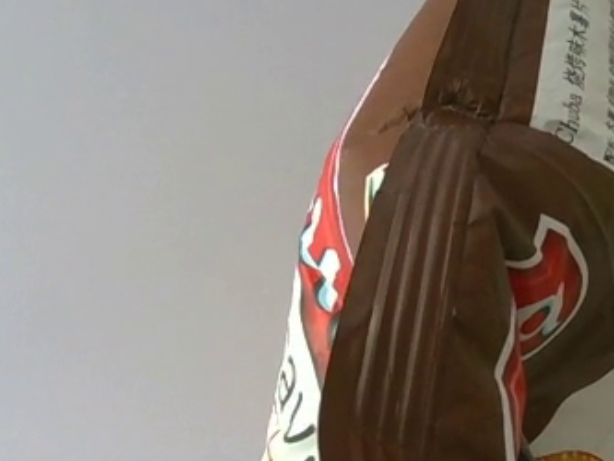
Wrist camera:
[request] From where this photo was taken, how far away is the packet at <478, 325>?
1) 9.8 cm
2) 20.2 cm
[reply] 1
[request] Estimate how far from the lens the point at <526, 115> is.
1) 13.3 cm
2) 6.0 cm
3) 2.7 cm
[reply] 1
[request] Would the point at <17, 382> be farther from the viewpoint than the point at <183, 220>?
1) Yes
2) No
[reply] 1
